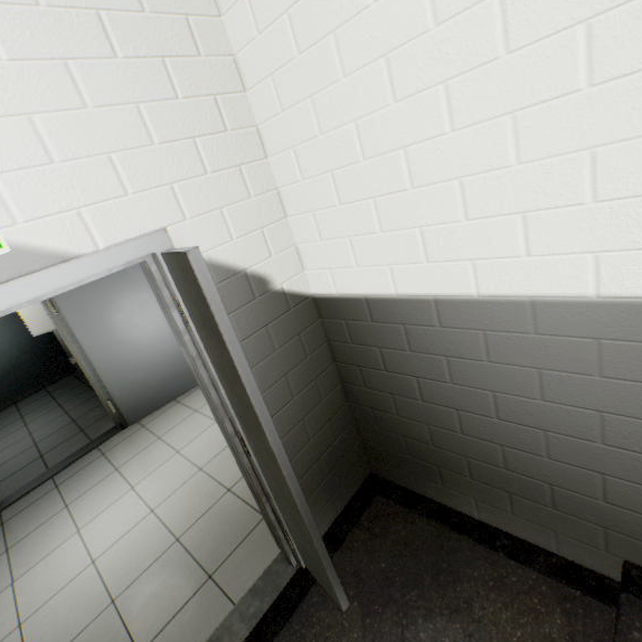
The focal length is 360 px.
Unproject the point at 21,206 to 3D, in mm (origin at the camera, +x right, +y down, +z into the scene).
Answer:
(-1045, -401, 1198)

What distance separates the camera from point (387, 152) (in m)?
1.50

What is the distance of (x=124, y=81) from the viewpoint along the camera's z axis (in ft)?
4.60

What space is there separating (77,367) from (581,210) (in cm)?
786

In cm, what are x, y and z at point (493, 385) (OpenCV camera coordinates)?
(81, 30, 173)

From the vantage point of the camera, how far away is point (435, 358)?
1873mm

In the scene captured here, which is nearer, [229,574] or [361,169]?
[361,169]

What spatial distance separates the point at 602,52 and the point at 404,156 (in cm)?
65

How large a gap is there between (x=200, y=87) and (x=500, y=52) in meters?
1.27

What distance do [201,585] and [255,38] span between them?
10.5 ft

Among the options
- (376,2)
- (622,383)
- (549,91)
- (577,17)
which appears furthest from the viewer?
(622,383)

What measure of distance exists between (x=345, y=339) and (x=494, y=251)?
42.0 inches

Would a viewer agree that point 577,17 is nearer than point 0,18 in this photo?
Yes

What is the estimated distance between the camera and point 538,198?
1.25 metres

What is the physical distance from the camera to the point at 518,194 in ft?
4.19

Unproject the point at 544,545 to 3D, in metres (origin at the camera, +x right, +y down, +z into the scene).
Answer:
(1.20, 1.21, 2.02)

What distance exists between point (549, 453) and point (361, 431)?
3.96 ft

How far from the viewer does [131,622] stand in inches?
90.2

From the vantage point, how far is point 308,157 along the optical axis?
1.77m

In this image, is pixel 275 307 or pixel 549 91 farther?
pixel 275 307

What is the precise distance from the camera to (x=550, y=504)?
1.86 metres

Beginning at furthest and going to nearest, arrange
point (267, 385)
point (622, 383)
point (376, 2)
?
point (267, 385) → point (622, 383) → point (376, 2)

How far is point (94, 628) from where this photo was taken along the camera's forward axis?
7.63 feet
